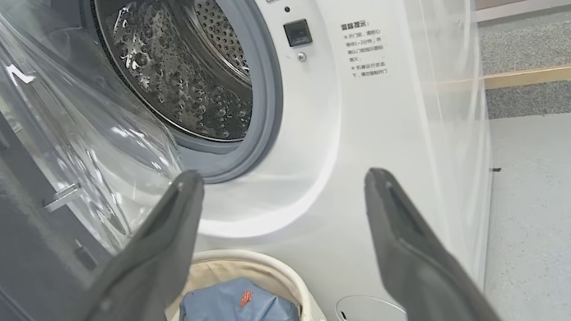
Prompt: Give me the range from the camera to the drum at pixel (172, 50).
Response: The drum at pixel (172, 50) sits about 29.3 in away.

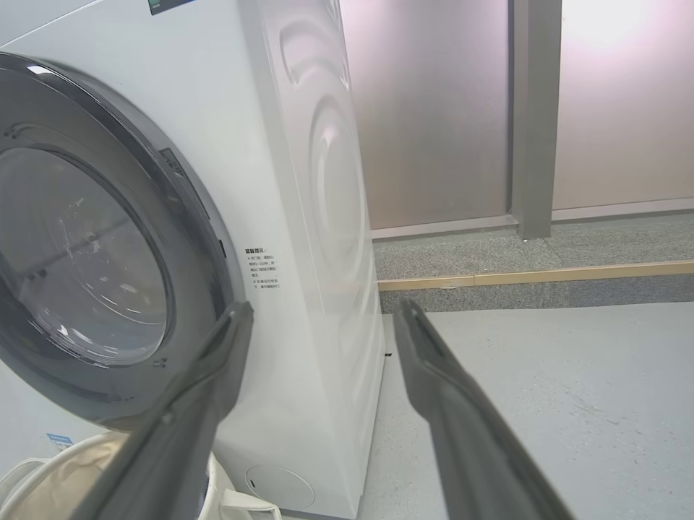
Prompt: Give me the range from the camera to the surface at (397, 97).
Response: The surface at (397, 97) sits about 44.3 in away.

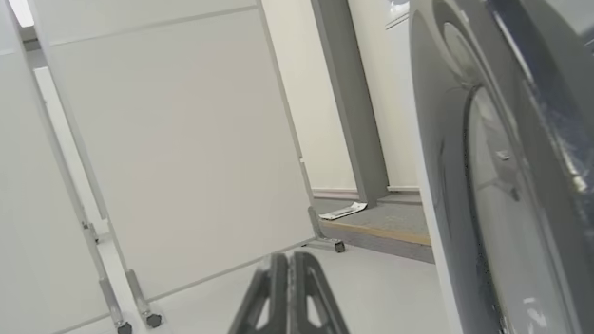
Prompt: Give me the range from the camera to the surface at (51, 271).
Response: The surface at (51, 271) sits about 68.8 in away.

